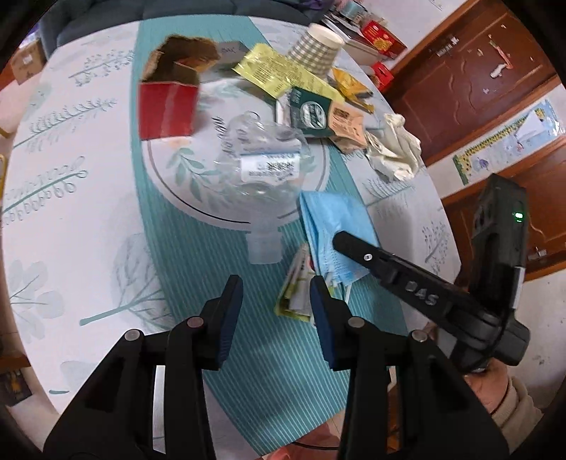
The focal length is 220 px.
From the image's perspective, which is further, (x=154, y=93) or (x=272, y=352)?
(x=272, y=352)

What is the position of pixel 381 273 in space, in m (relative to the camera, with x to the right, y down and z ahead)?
(0.062, 0.031, 0.118)

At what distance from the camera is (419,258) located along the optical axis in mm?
264

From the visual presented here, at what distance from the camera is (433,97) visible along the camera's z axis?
1334mm

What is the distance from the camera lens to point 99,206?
0.447ft

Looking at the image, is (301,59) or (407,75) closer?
(301,59)

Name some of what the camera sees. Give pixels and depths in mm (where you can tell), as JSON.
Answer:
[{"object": "worktop", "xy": [81, 219]}, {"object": "mask", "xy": [332, 216], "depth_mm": 195}]

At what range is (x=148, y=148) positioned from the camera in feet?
0.545

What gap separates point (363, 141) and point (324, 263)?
0.149 m

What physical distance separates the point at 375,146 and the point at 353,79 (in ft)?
0.480

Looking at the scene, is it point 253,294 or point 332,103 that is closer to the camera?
point 253,294

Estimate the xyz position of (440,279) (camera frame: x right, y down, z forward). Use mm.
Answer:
(85, 30, 88)

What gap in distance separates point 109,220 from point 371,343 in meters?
0.190

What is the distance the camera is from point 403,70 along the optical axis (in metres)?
1.364

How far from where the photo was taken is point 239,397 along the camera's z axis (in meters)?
0.134

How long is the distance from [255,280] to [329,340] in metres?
0.107

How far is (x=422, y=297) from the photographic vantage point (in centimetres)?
8.9

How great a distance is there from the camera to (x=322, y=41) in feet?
0.690
